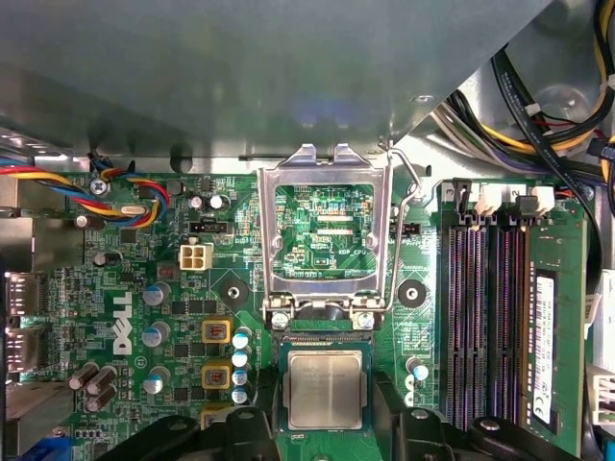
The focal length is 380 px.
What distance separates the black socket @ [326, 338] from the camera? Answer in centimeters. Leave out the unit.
15.5
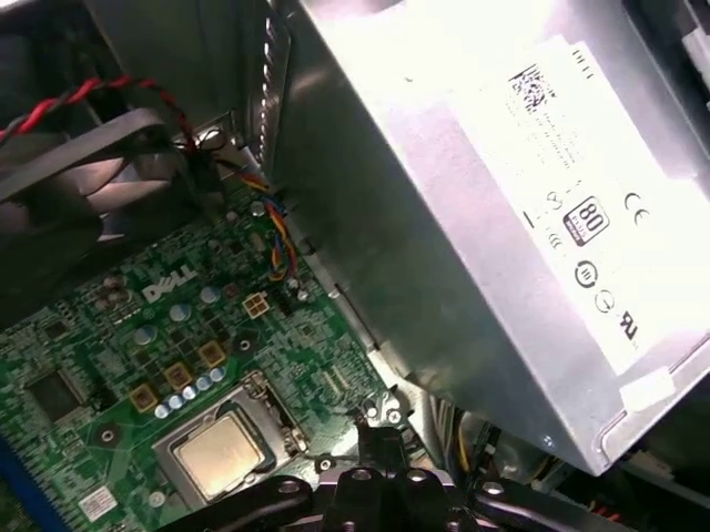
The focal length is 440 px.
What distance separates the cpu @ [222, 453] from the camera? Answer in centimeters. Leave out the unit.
21.2
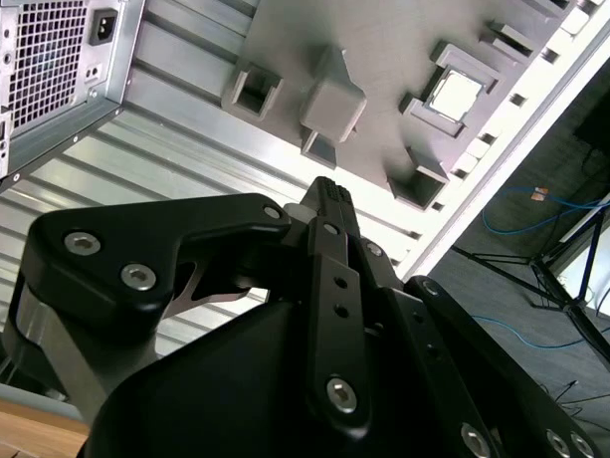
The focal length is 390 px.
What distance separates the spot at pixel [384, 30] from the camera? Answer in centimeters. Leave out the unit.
31.1
